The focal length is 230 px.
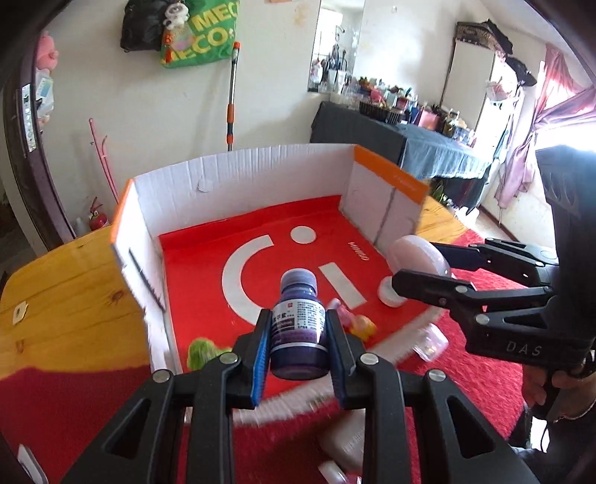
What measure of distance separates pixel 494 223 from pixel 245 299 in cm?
292.0

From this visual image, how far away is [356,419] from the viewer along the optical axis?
0.471 ft

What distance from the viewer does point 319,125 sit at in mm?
1302

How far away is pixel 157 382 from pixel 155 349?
0.349 feet

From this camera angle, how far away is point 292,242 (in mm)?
296

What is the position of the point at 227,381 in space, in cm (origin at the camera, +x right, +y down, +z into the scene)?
(-2.6, 4.5, 7.1)

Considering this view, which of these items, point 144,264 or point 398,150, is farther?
point 398,150

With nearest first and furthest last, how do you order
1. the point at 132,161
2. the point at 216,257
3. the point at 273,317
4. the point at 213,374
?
the point at 213,374 → the point at 273,317 → the point at 216,257 → the point at 132,161

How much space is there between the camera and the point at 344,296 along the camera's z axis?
0.246 meters

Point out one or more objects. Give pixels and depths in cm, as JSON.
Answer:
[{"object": "purple bottle", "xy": [300, 324], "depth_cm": 10.3}, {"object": "open cardboard box", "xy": [261, 175], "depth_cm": 26.8}]

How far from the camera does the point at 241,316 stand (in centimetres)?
21.7

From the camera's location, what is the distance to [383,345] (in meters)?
0.201

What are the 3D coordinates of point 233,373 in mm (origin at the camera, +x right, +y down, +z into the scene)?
(-24, 43, 74)

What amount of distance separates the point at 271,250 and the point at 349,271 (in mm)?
100

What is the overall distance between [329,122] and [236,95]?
0.579 metres

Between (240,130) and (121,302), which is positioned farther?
(240,130)

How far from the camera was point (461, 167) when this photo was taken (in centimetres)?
120.7

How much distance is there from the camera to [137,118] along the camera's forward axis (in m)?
0.748
